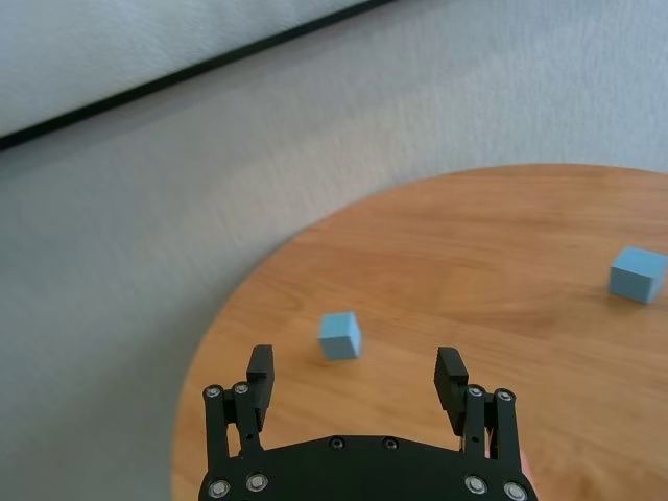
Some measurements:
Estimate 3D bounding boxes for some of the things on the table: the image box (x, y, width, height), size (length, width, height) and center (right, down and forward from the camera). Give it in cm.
blue cube: [319, 312, 42, 48], [3.0, 2.9, 3.1], [0.7, 8.0, 37.7] cm

